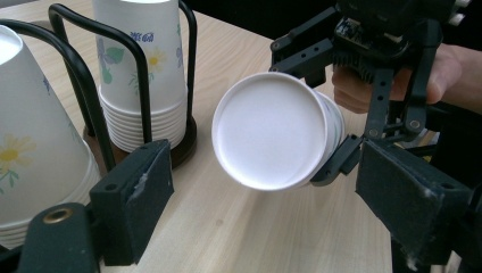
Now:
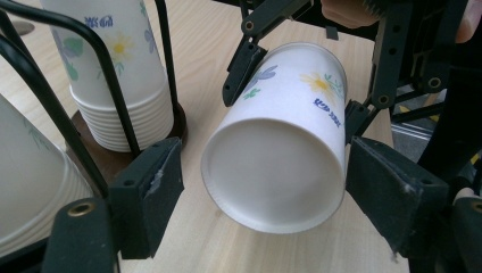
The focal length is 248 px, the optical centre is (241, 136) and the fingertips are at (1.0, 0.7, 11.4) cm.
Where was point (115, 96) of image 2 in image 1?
[143, 102]
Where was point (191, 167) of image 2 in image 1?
[197, 176]
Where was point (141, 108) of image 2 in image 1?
[162, 115]
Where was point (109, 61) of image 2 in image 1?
[146, 72]
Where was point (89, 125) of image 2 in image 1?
[110, 125]
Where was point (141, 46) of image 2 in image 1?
[172, 60]
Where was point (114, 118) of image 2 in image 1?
[137, 122]
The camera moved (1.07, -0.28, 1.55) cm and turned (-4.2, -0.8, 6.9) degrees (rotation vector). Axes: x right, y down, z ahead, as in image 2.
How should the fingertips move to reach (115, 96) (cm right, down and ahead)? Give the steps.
Same point in image 1: (143, 102)
Lens distortion: small
With the camera's turn undone = (143, 102) rotated by (4.2, 0.8, -6.9) degrees = (141, 96)
Shift in x = 141 - 115 = 26 px
Pixels from centre = 141 - 241 = -100 px
Depth = (focal length * move right - pixels from centre * move ahead) / shift = (248 * 1.07 - (-100) * 1.55) / 26 = (265.36 - (-155)) / 26 = 420.36 / 26 = 16.2 cm
Right of the camera = (x - centre x) * depth / focal length = (115 - 241) * 16.2 / 248 = -8.2 cm
Down from the camera = (y - centre y) * depth / focal length = (96 - 136) * 16.2 / 248 = -2.6 cm
Offset = (right, down, depth) - fingertips = (-8.2, -2.6, 16.2) - (1.0, 0.7, 11.4) = (-9.2, -3.3, 4.8) cm
Between the fingers? no
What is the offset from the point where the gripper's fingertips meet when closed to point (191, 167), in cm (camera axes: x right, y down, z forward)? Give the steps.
Same point in image 1: (197, 176)
Lens distortion: small
With the camera's turn undone = (197, 176) rotated by (4.2, 0.8, -6.9) degrees = (205, 162)
Shift in x = 205 - 191 = 14 px
Pixels from centre = 205 - 241 = -36 px
Depth = (focal length * move right - pixels from centre * move ahead) / shift = (248 * 1.07 - (-36) * 1.55) / 14 = (265.36 - (-55.8)) / 14 = 321.16 / 14 = 22.9 cm
Right of the camera = (x - centre x) * depth / focal length = (191 - 241) * 22.9 / 248 = -4.6 cm
Down from the camera = (y - centre y) * depth / focal length = (167 - 136) * 22.9 / 248 = 2.9 cm
Offset = (right, down, depth) - fingertips = (-4.6, 2.9, 22.9) - (1.0, 0.7, 11.4) = (-5.6, 2.2, 11.5) cm
Between the fingers? no
